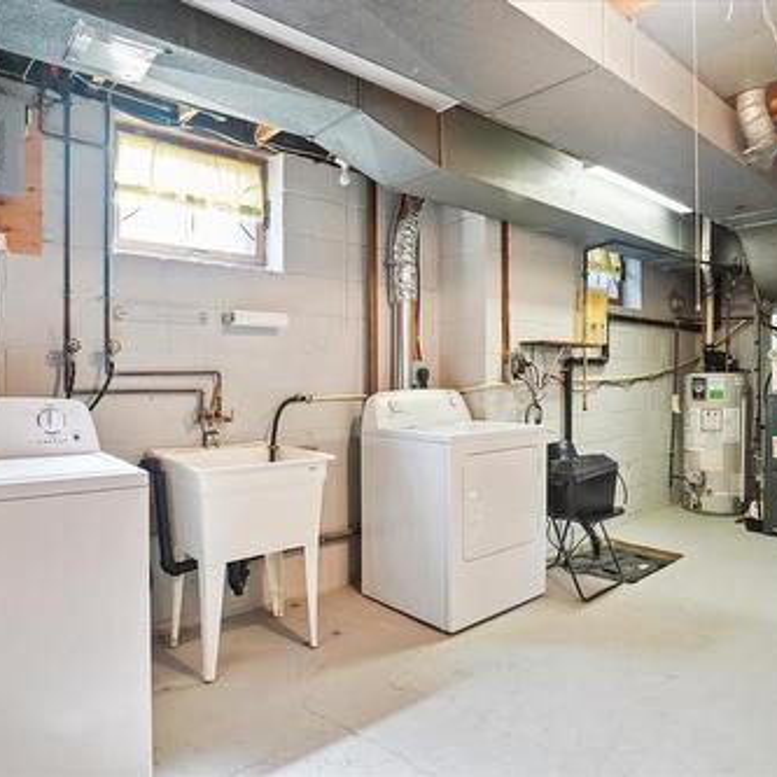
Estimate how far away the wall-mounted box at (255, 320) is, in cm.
287.5
